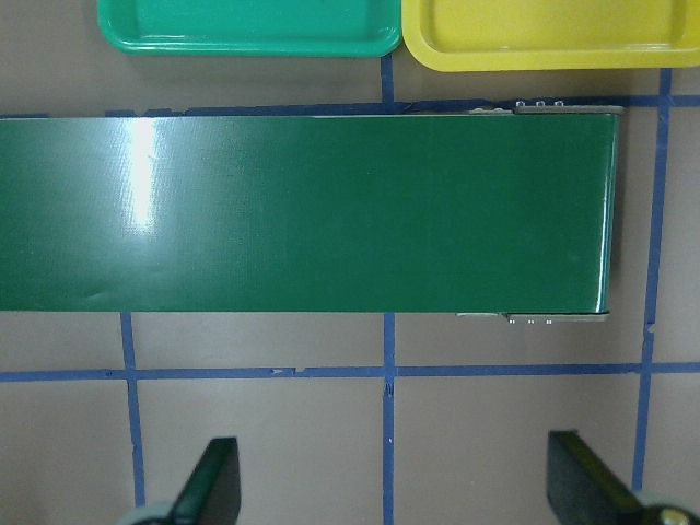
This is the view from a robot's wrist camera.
measured depth of the spot at <44, 337> - 48 cm
the spot at <138, 88> farther than the spot at <571, 203> by - 6 cm
relative depth the spot at <463, 440> wrt the spot at <294, 128> - 11 cm
distance camera to the spot at <168, 142> - 38 cm
lens-to-spot at <78, 462> distance - 50 cm
the spot at <78, 462> ↔ the spot at <571, 203> distance - 51 cm
dist the spot at <294, 128> to the spot at <44, 337> - 32 cm
dist the spot at <168, 142> to the spot at <463, 440> - 37 cm
